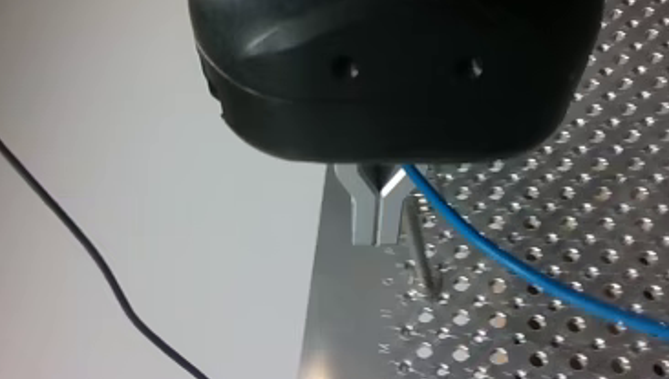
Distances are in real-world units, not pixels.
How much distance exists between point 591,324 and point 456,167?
0.403 feet

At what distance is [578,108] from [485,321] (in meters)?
0.154

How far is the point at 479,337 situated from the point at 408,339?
0.040 m

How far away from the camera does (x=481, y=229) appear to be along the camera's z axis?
1.108ft

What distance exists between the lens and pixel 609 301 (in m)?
0.301

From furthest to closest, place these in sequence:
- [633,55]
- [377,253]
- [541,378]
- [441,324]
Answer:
[633,55], [377,253], [441,324], [541,378]

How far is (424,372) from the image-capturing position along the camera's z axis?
12.04 inches

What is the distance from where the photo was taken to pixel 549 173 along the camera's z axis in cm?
34.4

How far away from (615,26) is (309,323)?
0.286 metres

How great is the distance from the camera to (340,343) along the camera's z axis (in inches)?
12.76

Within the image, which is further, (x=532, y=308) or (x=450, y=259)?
(x=450, y=259)

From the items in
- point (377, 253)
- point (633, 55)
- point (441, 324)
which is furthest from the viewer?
point (633, 55)

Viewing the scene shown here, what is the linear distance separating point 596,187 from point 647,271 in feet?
0.186

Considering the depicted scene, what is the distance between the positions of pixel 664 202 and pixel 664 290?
0.175ft

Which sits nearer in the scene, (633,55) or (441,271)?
(441,271)

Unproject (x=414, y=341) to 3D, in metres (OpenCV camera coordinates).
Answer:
(0.045, 0.087, 0.315)

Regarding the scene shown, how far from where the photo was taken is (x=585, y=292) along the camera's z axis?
12.04 inches

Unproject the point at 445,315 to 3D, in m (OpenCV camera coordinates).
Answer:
(0.064, 0.073, 0.317)

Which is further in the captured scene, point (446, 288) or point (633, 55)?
point (633, 55)

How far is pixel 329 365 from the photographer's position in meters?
0.320

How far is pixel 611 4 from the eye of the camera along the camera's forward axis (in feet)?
1.289

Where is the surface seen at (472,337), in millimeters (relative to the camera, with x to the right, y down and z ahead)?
(77, 83, 309)

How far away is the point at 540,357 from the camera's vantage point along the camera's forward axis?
0.980ft
